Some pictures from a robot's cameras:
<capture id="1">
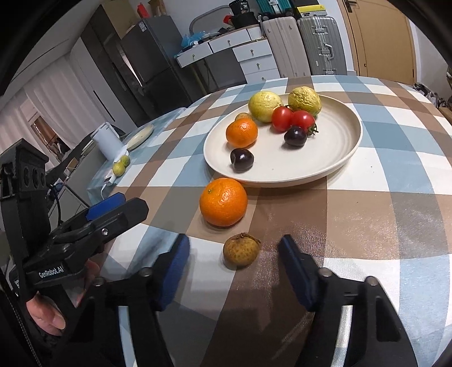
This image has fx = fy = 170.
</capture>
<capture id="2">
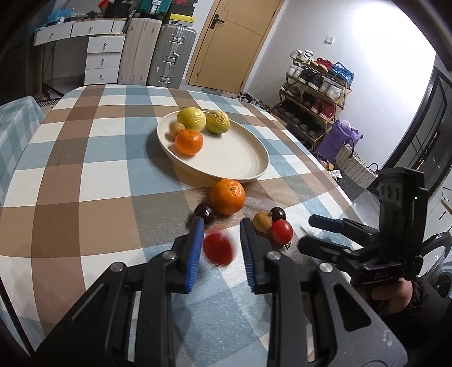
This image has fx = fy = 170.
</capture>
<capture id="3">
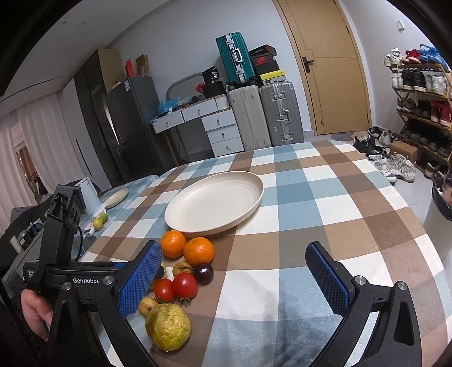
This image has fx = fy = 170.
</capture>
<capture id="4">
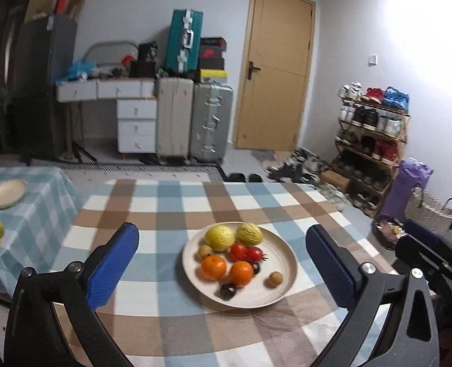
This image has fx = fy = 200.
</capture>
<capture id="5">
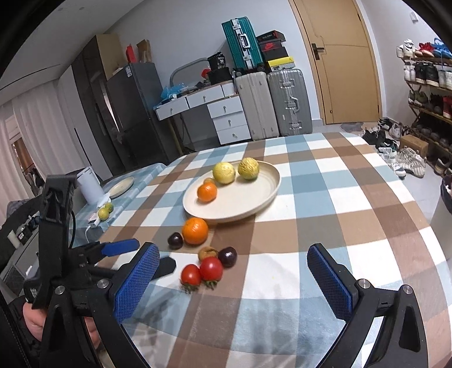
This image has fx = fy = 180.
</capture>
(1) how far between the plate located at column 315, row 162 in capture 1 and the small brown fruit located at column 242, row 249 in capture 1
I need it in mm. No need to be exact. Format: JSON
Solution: {"value_mm": 116}
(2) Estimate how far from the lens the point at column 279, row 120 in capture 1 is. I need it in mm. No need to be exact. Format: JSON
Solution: {"value_mm": 202}
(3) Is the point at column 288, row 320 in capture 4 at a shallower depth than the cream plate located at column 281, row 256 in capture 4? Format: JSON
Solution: {"value": true}
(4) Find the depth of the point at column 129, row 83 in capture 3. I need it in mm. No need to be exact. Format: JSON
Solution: {"value_mm": 1490}
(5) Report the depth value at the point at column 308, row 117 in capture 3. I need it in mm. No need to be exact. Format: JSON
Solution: {"value_mm": 1958}
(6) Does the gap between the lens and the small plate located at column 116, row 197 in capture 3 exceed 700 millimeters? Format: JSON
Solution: {"value": true}
